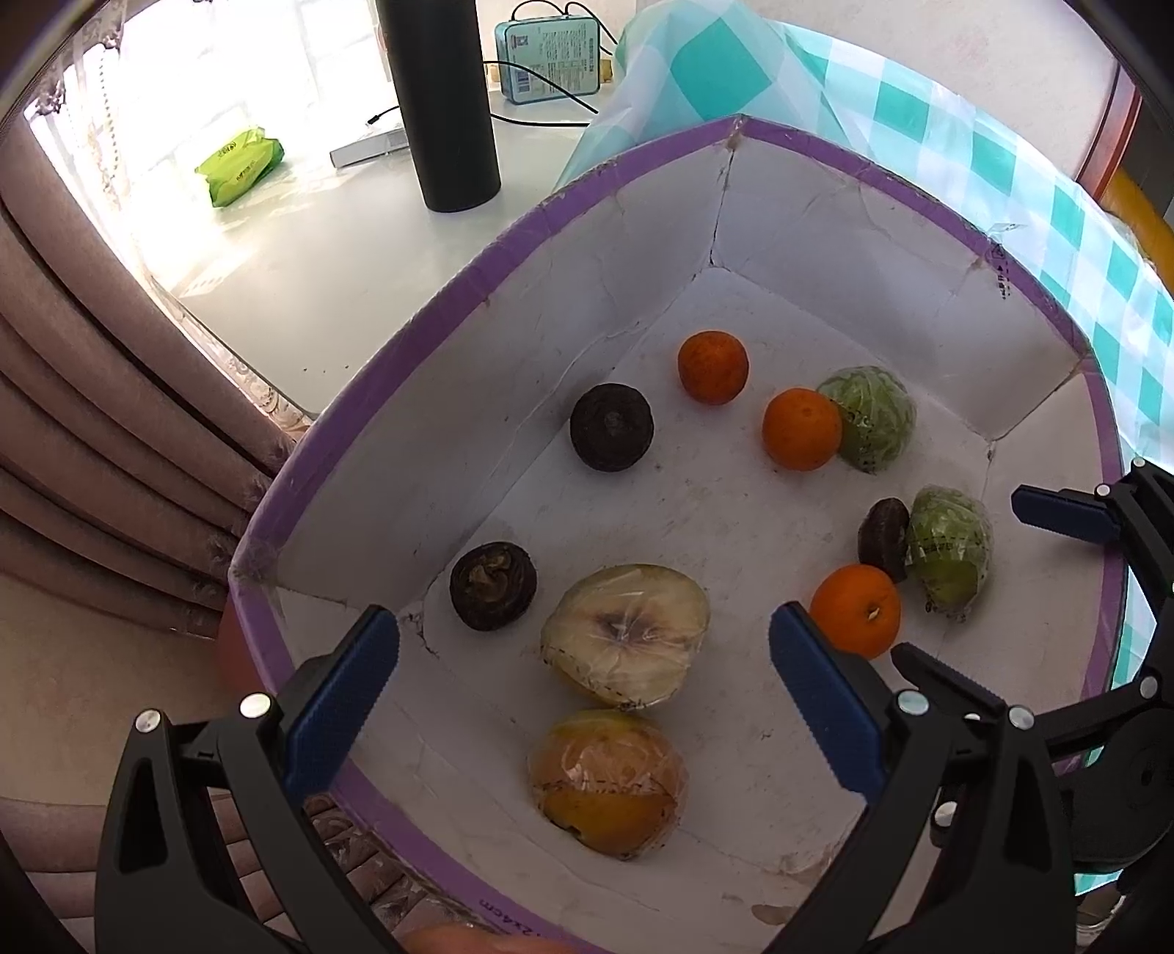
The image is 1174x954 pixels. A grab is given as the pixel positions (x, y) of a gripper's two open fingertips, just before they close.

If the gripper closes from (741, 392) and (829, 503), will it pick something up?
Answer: No

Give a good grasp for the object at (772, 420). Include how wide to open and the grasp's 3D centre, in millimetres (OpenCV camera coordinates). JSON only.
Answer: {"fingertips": [[745, 427], [840, 458]], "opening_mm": 55, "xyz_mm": [108, -21, 216]}

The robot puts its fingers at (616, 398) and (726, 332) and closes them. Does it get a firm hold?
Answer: No

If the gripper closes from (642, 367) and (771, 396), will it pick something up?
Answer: No

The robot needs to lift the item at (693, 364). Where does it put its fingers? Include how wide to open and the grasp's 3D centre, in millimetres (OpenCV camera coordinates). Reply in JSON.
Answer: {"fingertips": [[657, 414], [751, 352]], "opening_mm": 72, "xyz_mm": [65, -54, 231]}

